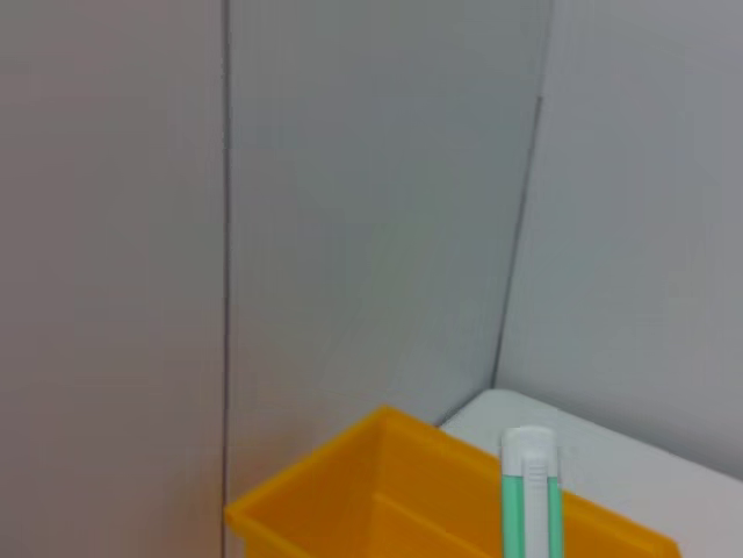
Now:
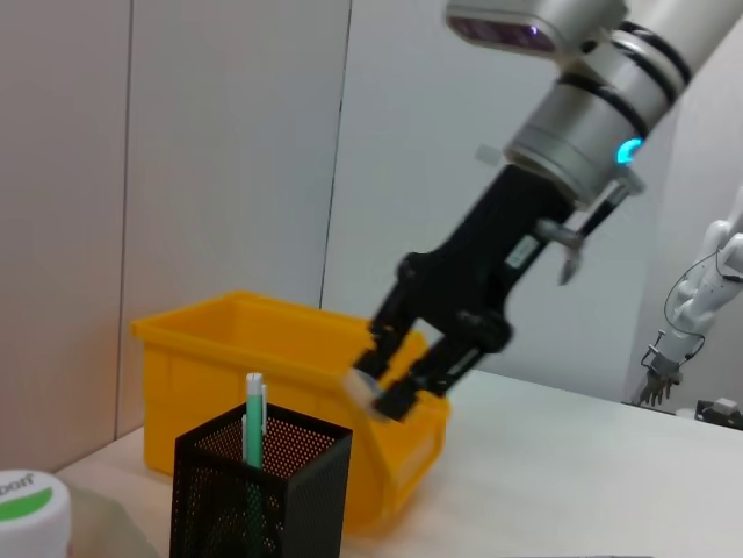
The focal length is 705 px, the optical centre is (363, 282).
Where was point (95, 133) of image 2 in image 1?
[175, 234]
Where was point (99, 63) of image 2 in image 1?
[177, 129]
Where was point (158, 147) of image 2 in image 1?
[277, 223]
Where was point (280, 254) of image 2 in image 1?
[449, 303]
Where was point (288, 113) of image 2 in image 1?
[471, 120]
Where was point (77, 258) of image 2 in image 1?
[152, 412]
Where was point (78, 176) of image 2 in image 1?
[148, 302]
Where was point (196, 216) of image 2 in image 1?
[335, 297]
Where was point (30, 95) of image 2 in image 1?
[55, 211]
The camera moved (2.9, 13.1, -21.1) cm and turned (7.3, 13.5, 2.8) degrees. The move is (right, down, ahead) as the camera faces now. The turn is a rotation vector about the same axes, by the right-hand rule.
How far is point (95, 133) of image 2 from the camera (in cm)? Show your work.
Same point in image 1: (175, 234)
Lens distortion: small
With the camera's turn undone = (175, 234) rotated by (-7.3, -13.5, -2.8) degrees = (-19, 339)
Parallax in y = 339 - 133 = 206 px
Pixels from centre = 339 - 282 = 57 px
Depth = (focal length * move down - pixels from centre * move ahead) / parallax = (705 * 13.1 - 57 * (-21.1)) / 206 = (9235.5 - (-1202.7)) / 206 = 10438.2 / 206 = 50.7 cm
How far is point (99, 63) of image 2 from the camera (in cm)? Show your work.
Same point in image 1: (177, 129)
Lens distortion: small
With the camera's turn undone = (177, 129) rotated by (-7.3, -13.5, -2.8) degrees = (-16, 225)
Parallax in y = 225 - 63 = 162 px
Pixels from centre = 225 - 282 = -57 px
Depth = (focal length * move down - pixels from centre * move ahead) / parallax = (705 * 13.1 - (-57) * (-21.1)) / 162 = (9235.5 - 1202.7) / 162 = 8032.8 / 162 = 49.6 cm
